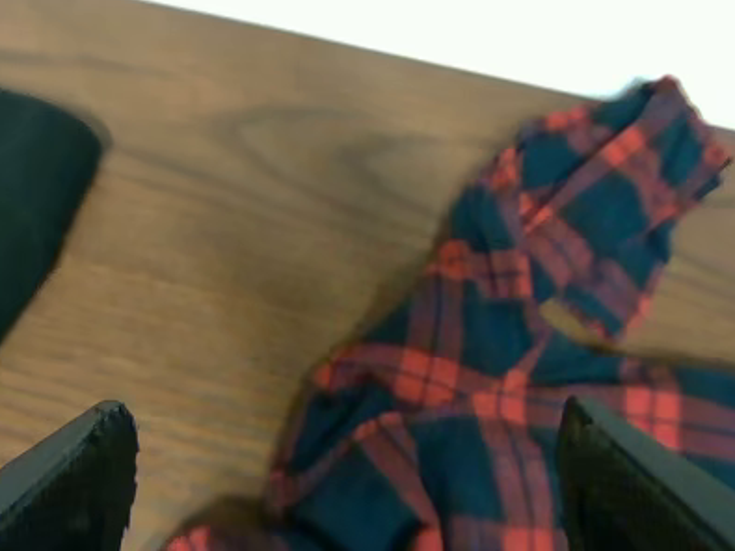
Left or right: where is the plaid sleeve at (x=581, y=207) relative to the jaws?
right

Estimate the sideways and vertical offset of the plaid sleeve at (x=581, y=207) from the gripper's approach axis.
14.4 centimetres to the right, 7.8 centimetres down

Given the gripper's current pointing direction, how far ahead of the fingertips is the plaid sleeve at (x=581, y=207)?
around 24.8 centimetres

